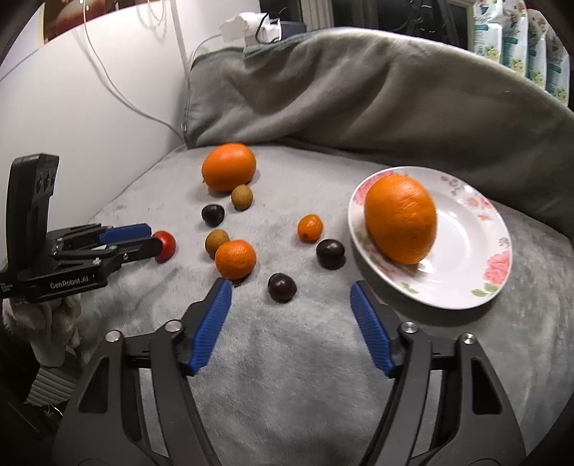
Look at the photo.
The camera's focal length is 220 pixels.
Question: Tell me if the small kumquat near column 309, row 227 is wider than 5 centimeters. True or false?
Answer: False.

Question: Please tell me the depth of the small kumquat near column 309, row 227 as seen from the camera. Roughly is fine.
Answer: It's roughly 21 centimeters from the lens.

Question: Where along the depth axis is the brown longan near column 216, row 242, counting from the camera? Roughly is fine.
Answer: The brown longan near column 216, row 242 sits about 20 centimeters away.

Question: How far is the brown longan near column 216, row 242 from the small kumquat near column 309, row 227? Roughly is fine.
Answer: Looks like 9 centimeters.

